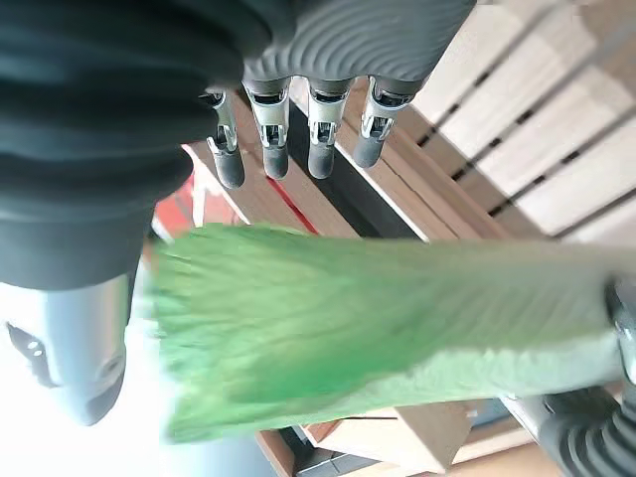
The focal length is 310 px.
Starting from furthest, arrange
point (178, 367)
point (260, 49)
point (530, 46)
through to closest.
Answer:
point (530, 46)
point (178, 367)
point (260, 49)

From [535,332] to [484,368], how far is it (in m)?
0.026

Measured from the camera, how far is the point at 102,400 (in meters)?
0.083

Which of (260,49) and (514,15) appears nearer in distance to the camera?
(260,49)

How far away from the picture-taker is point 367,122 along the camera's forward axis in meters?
0.139

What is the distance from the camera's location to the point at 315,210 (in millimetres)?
472

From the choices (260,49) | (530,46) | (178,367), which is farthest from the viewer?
(530,46)

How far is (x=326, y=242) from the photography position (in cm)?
10.6

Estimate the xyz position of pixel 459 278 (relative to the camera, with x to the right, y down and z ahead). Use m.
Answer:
(0.061, 0.010, 0.123)

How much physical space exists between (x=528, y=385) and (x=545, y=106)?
1.457 ft

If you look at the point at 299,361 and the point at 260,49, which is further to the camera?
the point at 299,361

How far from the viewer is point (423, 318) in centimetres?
12.0

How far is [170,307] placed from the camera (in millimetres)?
102

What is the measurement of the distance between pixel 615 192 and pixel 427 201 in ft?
0.735

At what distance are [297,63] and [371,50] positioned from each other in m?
0.017

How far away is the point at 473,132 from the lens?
49.0cm

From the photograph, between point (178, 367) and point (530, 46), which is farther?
point (530, 46)

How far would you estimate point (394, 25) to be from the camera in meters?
0.066

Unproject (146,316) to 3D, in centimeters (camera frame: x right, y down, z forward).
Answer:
(-5.0, 2.0, 10.1)

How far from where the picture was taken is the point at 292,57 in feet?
0.227

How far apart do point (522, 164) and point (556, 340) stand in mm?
427

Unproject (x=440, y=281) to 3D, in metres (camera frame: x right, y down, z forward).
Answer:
(0.052, 0.011, 0.120)

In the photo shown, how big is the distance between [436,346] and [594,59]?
47.7 cm
